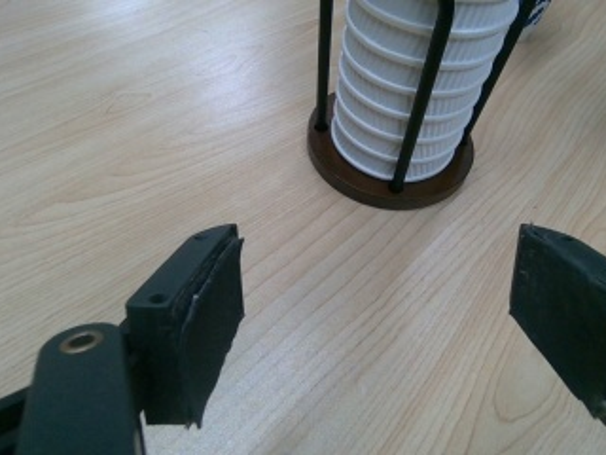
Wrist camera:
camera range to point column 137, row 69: 29.9 cm
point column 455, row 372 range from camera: 18.2 cm
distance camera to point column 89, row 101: 27.7 cm
